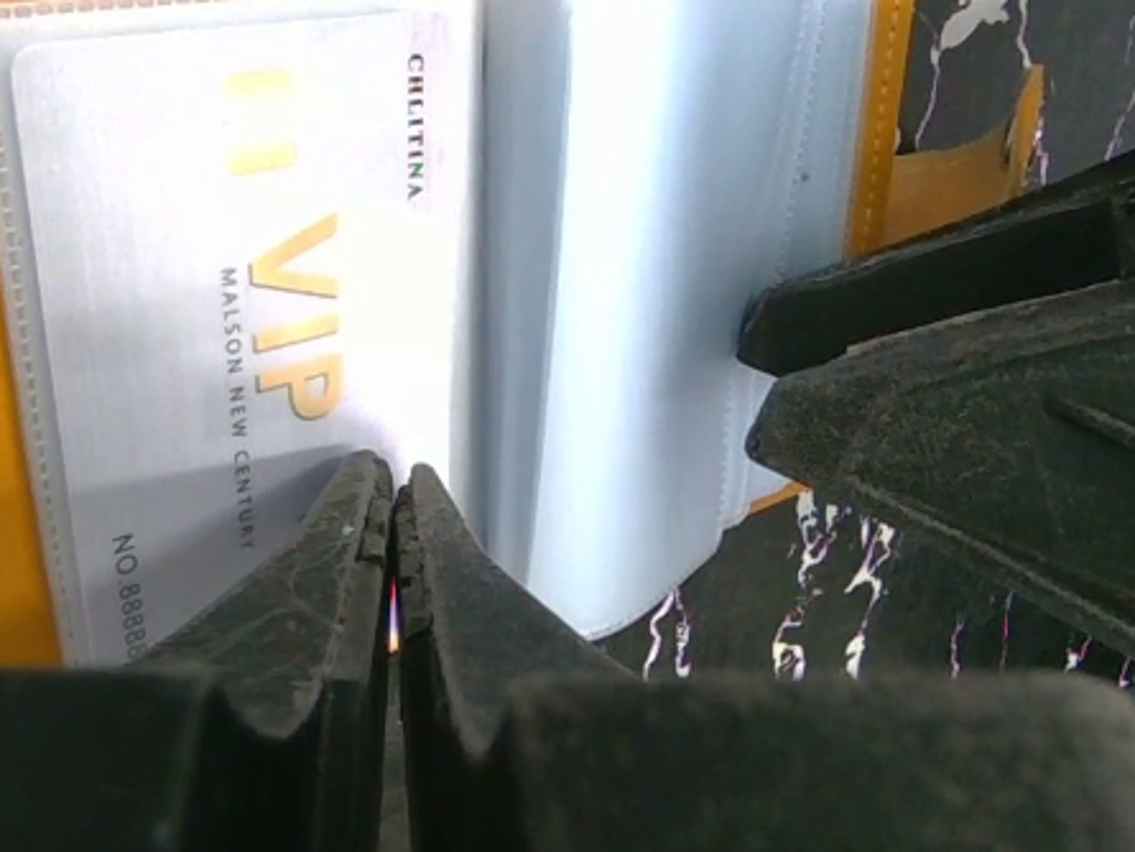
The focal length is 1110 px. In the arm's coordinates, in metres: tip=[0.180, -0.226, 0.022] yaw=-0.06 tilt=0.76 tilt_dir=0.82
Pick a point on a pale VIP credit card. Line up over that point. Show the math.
Pale VIP credit card: pixel (241, 264)
Going straight down, the gripper lands at: (356, 460)
Offset right in the image ≈ -0.020 m
Offset up in the image ≈ 0.033 m
Image right, in the arm's axes = (cos(yaw), sin(yaw)) = (cos(-0.06), sin(-0.06)) = (0.998, -0.060)
Image up, in the arm's axes = (-sin(yaw), cos(yaw)) = (0.060, 0.998)
Move = offset right · image right + offset up · image up = -0.020 · (0.998, -0.060) + 0.033 · (0.060, 0.998) = (-0.018, 0.034) m
Target = tip + move = (0.180, -0.226) + (-0.018, 0.034) = (0.162, -0.192) m
Length of the move = √((-0.018)² + 0.034²) = 0.038 m
Lined up already (within 0.02 m)? 0.038 ≥ 0.02, so no
